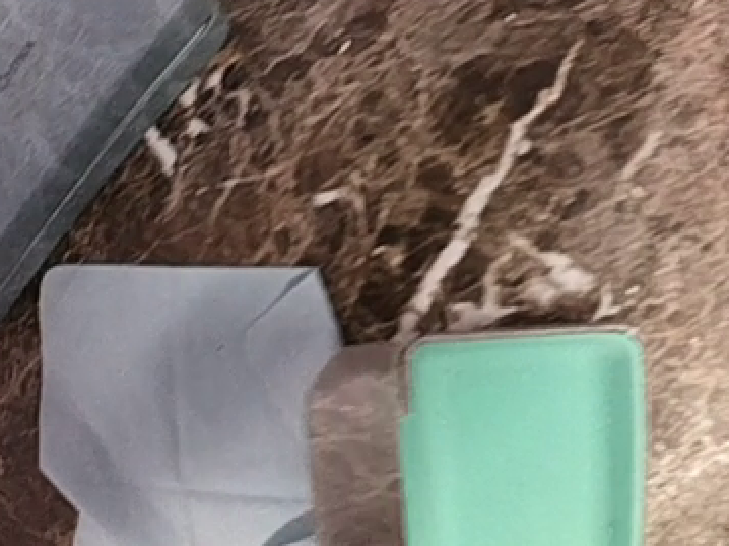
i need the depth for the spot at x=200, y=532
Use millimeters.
about 217 millimeters
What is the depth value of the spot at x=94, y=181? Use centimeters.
about 21.0 centimeters
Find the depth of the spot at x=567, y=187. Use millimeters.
about 193 millimeters
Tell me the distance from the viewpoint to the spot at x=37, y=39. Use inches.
about 7.3 inches
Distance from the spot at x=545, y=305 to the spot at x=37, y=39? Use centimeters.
about 17.0 centimeters
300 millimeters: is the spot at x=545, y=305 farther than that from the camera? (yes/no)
no
